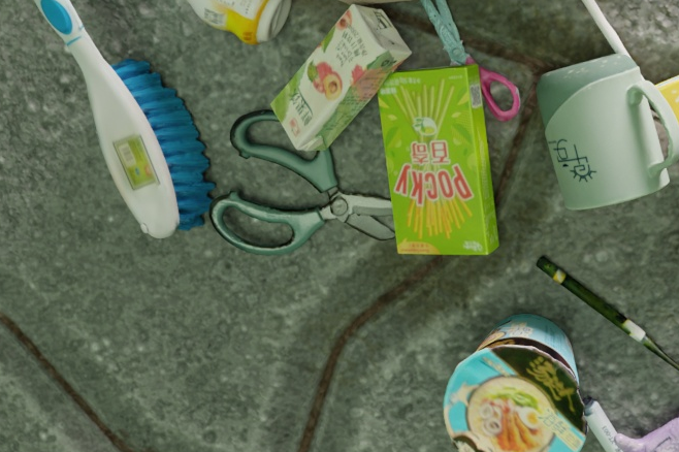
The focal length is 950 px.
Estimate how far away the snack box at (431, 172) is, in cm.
78.5
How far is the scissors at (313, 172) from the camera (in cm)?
82.1
